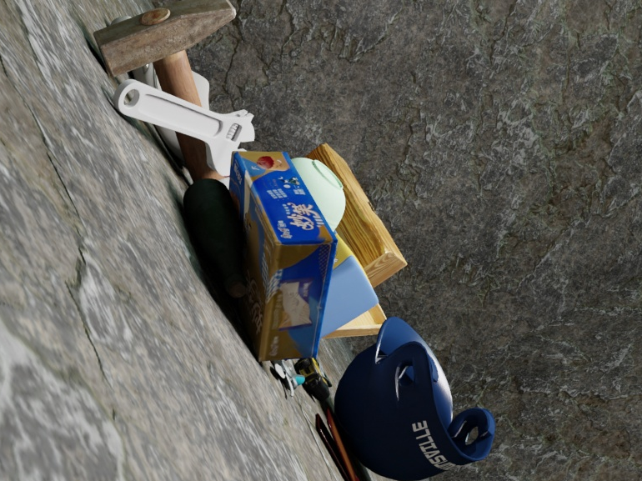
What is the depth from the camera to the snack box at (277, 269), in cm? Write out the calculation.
Opposite edges: (275, 152), (303, 357)
Physical span across the line of sight: about 23.1 cm
Apparent span = sqrt((303 - 275)^2 + (357 - 152)^2) = 207 px
Focal length: about 770 px
Distance from the camera = focal length * physical span / apparent span = 770 * 23.1 / 207 = 85.9 cm
